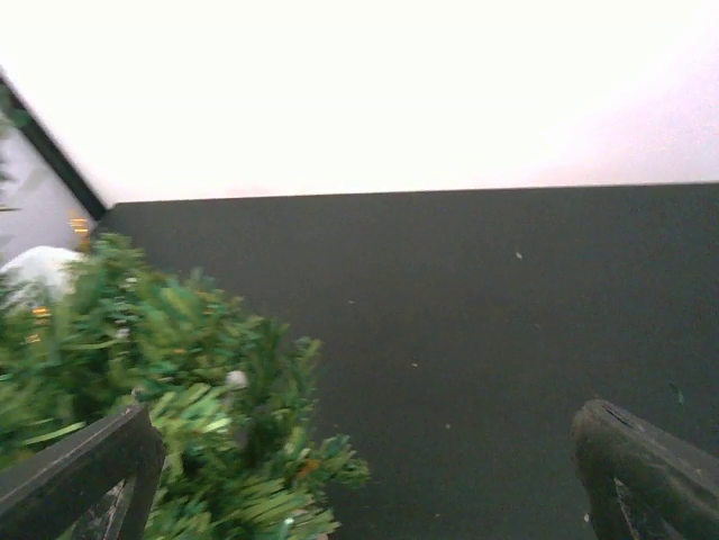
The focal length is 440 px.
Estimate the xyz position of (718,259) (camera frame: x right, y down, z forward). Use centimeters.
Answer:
(41.6, -1.4, 49.7)

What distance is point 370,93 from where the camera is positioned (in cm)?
59.8

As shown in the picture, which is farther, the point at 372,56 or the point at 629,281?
the point at 372,56

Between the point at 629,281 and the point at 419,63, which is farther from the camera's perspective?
the point at 419,63

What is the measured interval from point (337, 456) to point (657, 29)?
54.0 centimetres

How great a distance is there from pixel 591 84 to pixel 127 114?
694mm

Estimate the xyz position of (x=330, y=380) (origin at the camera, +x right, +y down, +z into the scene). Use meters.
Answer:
(-0.028, 0.125, 0.505)

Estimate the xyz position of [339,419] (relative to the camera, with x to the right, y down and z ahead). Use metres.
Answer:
(-0.016, 0.158, 0.471)

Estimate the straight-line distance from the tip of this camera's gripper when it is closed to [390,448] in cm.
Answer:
37.2

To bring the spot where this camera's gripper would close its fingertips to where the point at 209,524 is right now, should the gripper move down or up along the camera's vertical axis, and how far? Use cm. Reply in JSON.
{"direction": "down", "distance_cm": 6.4}

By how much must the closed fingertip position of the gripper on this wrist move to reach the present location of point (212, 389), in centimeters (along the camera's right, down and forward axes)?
(-5.9, 1.3, 7.8)

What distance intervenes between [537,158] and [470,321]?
0.26 m

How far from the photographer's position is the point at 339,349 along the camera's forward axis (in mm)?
531

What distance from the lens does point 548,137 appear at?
0.58 meters

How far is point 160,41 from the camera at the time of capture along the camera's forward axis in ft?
2.01

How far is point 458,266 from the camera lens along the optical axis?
0.58 meters

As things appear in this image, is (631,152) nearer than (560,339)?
No

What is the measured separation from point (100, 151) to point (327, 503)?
73.9cm

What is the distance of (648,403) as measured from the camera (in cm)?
41.0

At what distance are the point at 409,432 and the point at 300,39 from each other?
0.49 metres

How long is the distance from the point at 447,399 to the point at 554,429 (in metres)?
0.10

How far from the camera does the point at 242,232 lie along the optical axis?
73.3cm

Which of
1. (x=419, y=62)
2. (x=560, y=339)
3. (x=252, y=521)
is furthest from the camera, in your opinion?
(x=419, y=62)

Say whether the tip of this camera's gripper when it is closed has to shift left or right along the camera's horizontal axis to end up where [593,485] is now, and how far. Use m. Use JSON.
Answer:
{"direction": "right", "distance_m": 0.045}

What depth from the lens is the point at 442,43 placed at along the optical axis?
0.53 meters

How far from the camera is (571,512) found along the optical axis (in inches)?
14.44

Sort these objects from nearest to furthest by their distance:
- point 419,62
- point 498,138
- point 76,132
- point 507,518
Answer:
point 507,518, point 419,62, point 498,138, point 76,132
